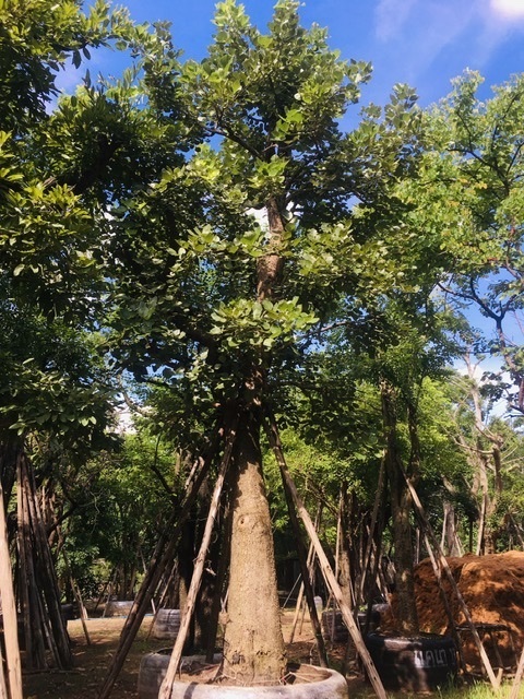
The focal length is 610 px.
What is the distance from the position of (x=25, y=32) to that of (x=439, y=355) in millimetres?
9690

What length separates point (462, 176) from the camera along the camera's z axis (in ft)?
43.2

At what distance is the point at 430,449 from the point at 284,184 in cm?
1078

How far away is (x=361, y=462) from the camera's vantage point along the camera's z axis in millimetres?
15961

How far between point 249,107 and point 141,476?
12865mm

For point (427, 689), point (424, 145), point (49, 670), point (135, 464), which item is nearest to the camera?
point (424, 145)

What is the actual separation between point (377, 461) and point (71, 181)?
1136 cm

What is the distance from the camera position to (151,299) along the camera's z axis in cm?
584

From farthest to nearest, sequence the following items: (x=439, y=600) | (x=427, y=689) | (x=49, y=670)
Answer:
(x=439, y=600) > (x=49, y=670) > (x=427, y=689)

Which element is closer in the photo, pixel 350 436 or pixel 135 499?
pixel 350 436

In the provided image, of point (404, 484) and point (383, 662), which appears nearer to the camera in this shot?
point (383, 662)

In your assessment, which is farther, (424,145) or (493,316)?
(493,316)

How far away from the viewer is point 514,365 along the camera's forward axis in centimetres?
1229

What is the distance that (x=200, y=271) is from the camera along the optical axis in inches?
276

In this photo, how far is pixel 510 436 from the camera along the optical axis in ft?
109

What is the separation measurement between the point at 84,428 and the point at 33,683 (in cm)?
632

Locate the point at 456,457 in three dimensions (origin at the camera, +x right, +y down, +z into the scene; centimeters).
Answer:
(594, 328, 1859)

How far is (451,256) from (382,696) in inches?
330

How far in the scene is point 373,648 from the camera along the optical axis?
30.7 feet

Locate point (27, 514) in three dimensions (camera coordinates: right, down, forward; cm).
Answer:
(-448, 316, 1166)

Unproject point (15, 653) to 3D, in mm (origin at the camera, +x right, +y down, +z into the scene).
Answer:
(-1791, 2211, 4438)

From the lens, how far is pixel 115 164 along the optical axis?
6824 millimetres

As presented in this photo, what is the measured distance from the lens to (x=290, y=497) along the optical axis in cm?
691
